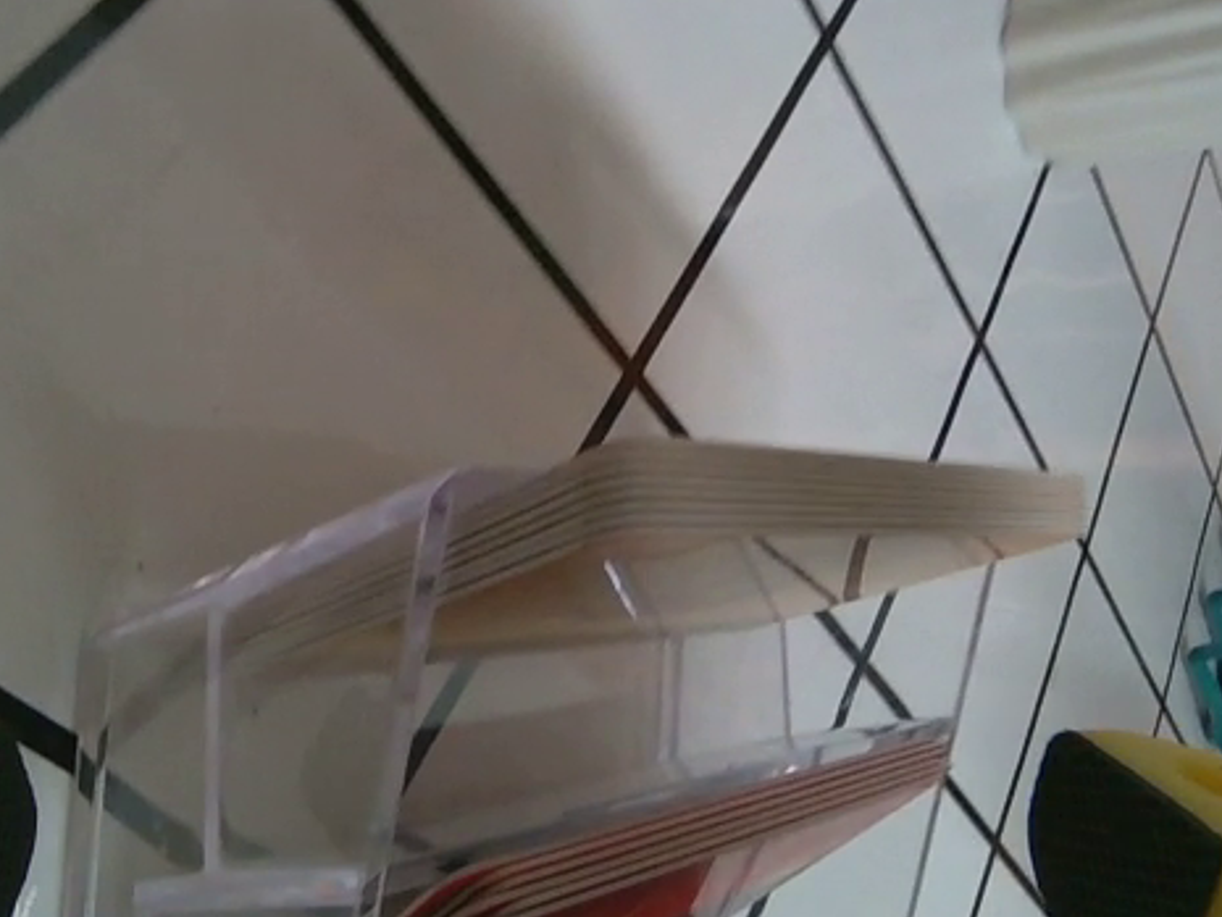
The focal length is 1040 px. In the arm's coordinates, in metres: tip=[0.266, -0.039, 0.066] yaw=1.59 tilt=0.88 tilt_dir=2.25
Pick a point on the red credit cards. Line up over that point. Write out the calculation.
Red credit cards: at (600, 894)
Going straight down, the gripper lands at: (226, 669)
Offset right in the image: about 0.008 m
Offset up in the image: about -0.013 m
Image right, in the arm's axes = (cos(yaw), sin(yaw)) = (cos(1.59), sin(1.59)) = (-0.019, 1.000)
Image up, in the arm's axes = (-sin(yaw), cos(yaw)) = (-1.000, -0.019)
Move = offset right * image right + offset up * image up = 0.008 * (-0.019, 1.000) + (-0.013) * (-1.000, -0.019) = (0.013, 0.008) m
New position = tip + move = (0.266, -0.039) + (0.013, 0.008) = (0.279, -0.031) m
Length of the move = sqrt(0.013^2 + 0.008^2) = 0.015 m
Already lined up (within 0.02 m)? 0.015 < 0.02, so yes
